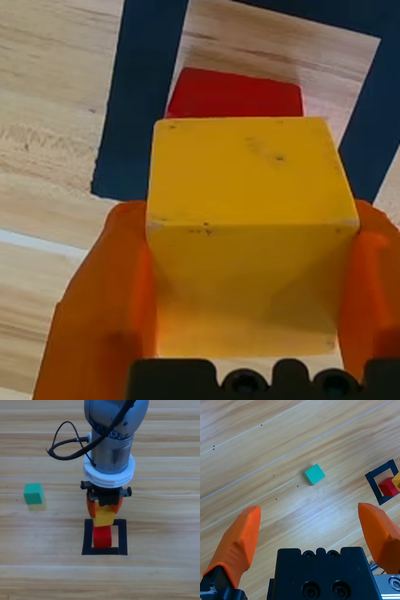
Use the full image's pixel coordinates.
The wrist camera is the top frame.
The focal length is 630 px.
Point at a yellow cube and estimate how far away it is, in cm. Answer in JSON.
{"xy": [248, 232], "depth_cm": 12.0}
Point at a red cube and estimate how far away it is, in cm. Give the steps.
Position in the image: (236, 90)
Edge pixels: (175, 93), (301, 93)
Span in the image = 301 - 175 = 126 px
Real span ≈ 4.1 cm
Distance = focal length * real span / span in the image = 630 * 4.1 / 126 = 20.5 cm
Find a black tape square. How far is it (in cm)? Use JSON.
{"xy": [396, 93], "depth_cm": 20.9}
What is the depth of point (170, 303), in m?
0.132
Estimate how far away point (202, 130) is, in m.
0.139
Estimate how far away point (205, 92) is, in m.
0.195
